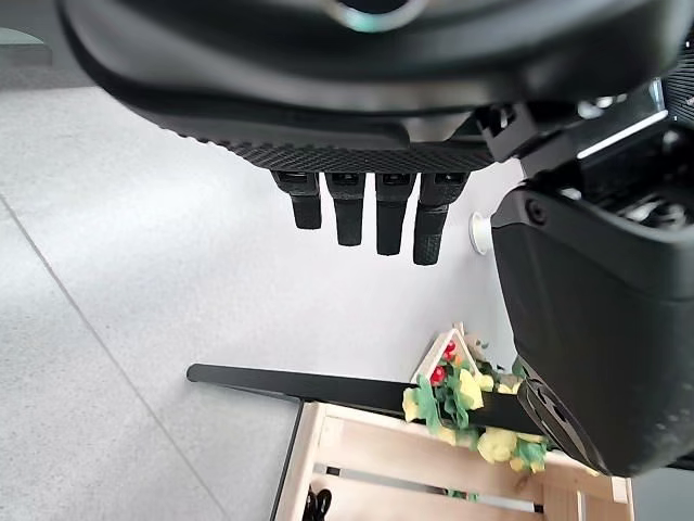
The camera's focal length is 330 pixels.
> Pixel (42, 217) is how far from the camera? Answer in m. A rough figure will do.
0.45m
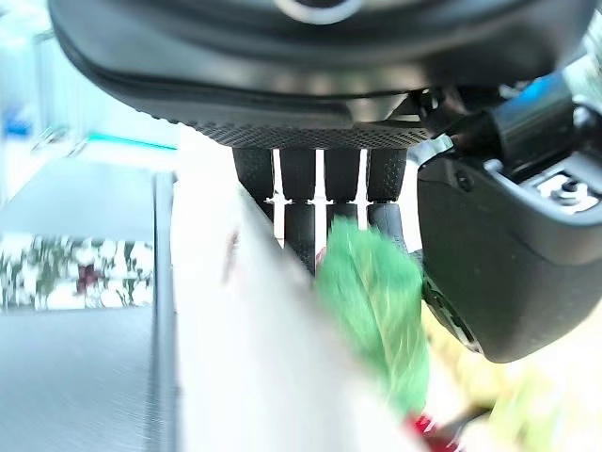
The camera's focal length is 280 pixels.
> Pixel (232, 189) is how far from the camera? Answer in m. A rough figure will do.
0.11m
